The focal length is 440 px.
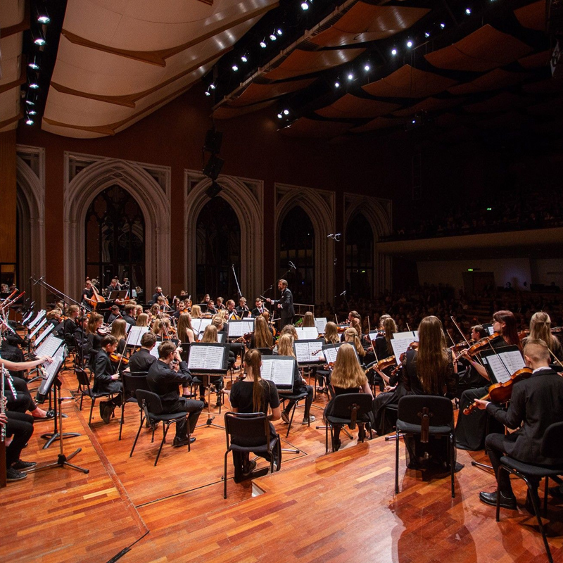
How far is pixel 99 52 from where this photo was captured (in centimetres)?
867

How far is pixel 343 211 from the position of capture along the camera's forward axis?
19750mm

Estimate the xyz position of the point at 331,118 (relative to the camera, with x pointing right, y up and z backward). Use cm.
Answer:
(186, 610, -1634)

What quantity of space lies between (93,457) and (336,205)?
53.3 ft

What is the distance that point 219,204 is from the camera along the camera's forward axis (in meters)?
17.0

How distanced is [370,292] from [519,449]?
18.1 metres

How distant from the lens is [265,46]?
36.3ft

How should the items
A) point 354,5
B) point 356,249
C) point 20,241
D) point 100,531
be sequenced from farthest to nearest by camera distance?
point 356,249
point 20,241
point 354,5
point 100,531

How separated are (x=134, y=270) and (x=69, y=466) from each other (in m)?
11.6

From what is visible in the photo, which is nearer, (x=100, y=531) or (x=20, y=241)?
(x=100, y=531)

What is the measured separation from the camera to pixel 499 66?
12.0 m

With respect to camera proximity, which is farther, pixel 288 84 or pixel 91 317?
pixel 288 84

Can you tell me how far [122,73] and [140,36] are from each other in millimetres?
1690

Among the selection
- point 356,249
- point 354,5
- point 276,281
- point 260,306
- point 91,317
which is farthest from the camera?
point 356,249

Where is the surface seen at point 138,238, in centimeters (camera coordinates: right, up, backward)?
(-511, 153, -1564)

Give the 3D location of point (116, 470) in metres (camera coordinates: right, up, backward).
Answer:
(-1.83, -2.09, -4.84)

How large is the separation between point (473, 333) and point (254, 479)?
3112 mm

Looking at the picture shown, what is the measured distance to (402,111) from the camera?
16.0 metres

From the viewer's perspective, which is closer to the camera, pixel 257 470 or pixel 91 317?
pixel 257 470

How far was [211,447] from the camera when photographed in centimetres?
551

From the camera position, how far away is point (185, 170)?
15547 mm

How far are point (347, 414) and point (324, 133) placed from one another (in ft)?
49.4

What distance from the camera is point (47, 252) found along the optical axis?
13.2 metres
